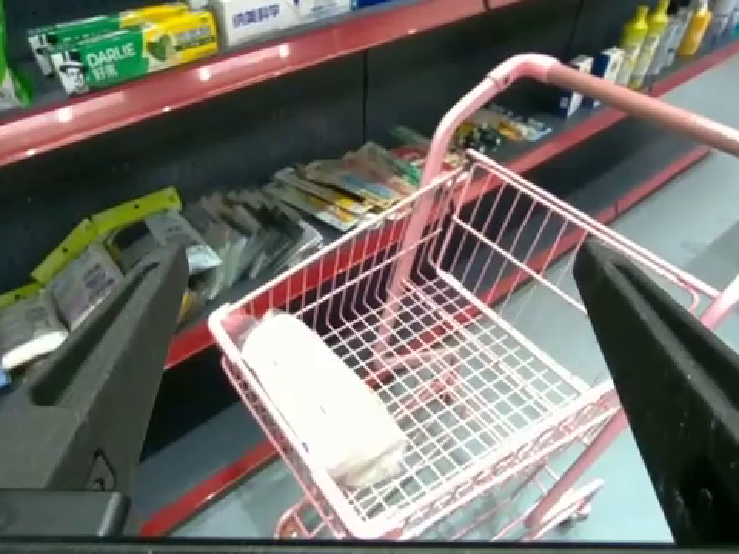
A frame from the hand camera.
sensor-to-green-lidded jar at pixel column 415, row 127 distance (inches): not in this picture
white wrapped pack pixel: column 317, row 402
